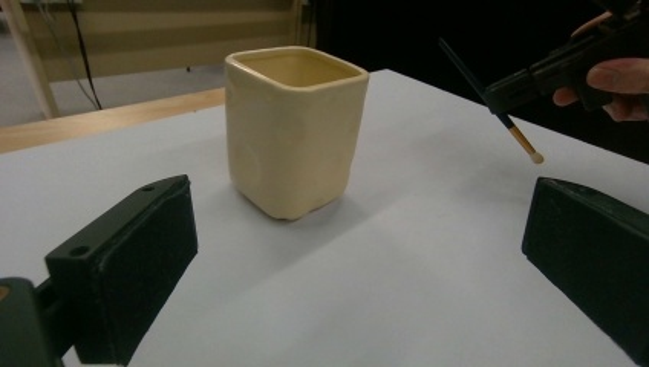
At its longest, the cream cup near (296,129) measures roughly 141 mm.
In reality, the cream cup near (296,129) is 100 mm wide.
